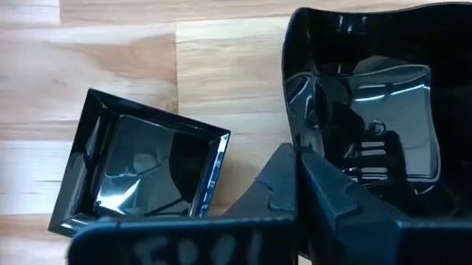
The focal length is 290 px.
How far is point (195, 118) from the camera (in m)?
0.134
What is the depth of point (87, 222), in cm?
12.6
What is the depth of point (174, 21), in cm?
13.4
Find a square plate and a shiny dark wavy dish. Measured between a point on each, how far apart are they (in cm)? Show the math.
Square plate: at (142, 172), depth ≈ 13.0 cm
Shiny dark wavy dish: at (407, 79), depth ≈ 13.0 cm
Gap in the image plane ≈ 12.8 cm
Depth gap = 13.0 - 13.0 = 0.0 cm
Distance = √(gap in the image plane² + depth gap²) = √(12.8² + 0.0²) = 12.8 cm
